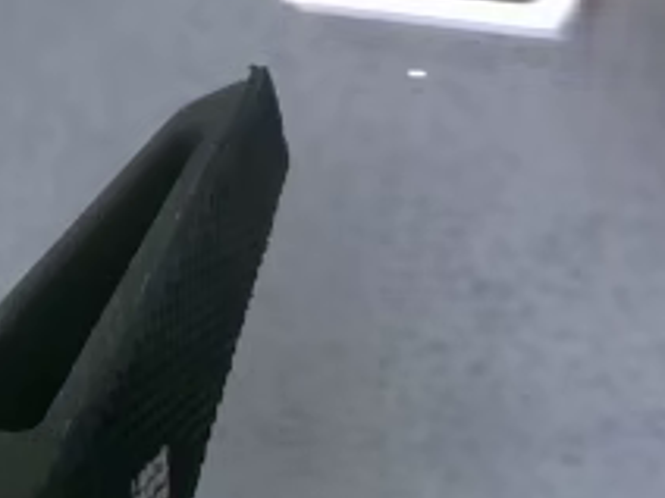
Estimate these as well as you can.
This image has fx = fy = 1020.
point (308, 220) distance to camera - 0.522 m
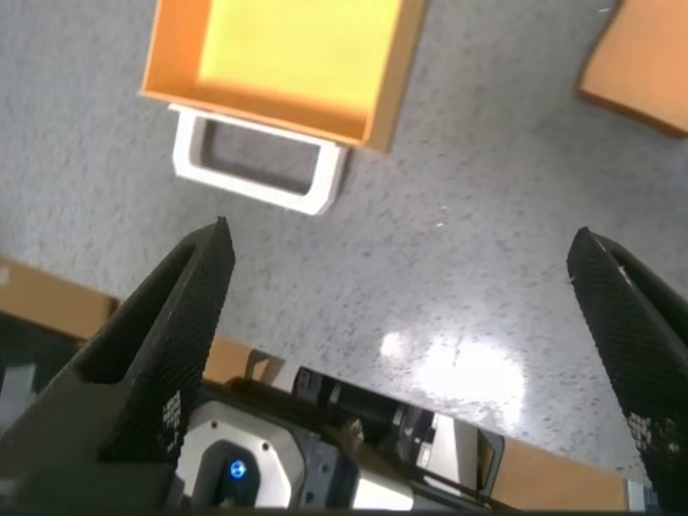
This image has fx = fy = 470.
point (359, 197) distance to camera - 0.381 m
